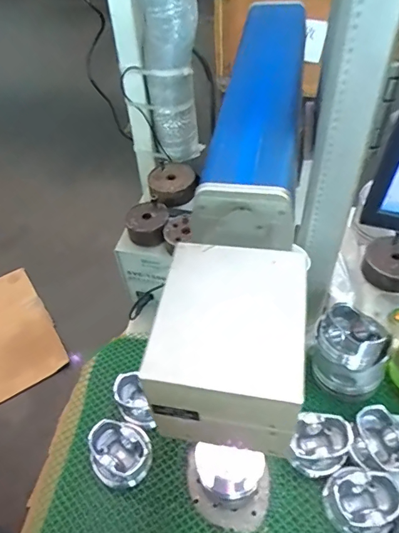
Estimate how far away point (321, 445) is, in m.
0.555
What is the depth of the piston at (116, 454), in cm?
60.0
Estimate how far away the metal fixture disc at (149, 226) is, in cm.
73.0
